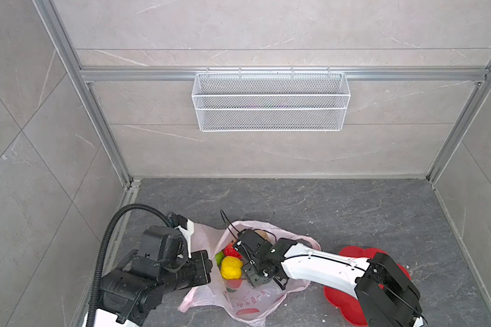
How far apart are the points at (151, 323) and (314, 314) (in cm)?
45.1
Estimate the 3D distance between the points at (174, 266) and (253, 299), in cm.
35.3
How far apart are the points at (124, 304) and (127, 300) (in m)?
0.006
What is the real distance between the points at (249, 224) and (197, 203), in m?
0.386
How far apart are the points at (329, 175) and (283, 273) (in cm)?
68.8
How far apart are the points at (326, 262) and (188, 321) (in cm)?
48.1
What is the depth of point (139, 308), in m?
0.472
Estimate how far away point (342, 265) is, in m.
0.582
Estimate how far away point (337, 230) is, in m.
1.081
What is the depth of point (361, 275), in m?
0.547
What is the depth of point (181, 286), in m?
0.603
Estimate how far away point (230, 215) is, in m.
1.126
